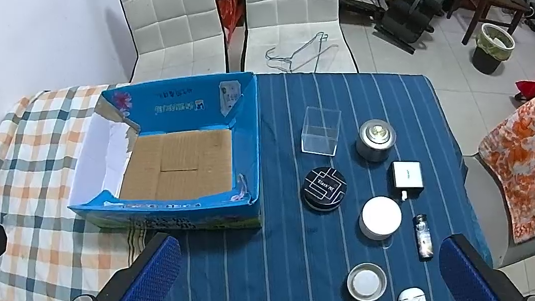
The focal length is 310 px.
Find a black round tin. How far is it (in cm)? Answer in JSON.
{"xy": [324, 189], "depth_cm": 52.9}
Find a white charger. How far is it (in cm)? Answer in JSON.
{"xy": [407, 180], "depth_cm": 53.7}
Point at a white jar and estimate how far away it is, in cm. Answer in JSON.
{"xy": [380, 218], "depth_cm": 49.2}
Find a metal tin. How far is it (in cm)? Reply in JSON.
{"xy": [374, 140], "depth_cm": 55.7}
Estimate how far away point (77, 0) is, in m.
0.849
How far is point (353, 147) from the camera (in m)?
0.600
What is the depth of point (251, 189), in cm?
45.4
